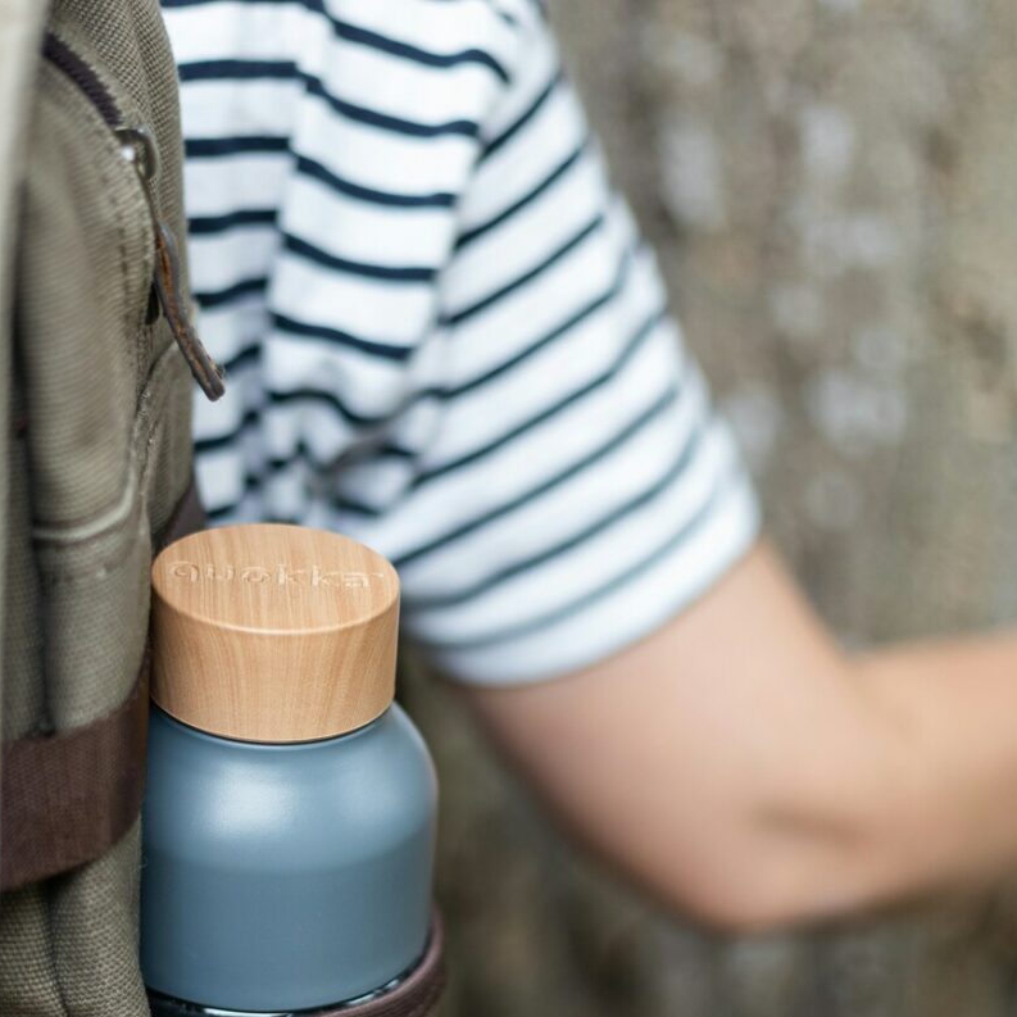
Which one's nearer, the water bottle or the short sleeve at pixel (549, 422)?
the water bottle
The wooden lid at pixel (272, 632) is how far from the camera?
0.548m
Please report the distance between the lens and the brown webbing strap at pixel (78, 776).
0.535m
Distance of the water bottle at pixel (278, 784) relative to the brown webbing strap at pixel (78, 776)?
0.051m
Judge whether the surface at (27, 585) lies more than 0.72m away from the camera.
no
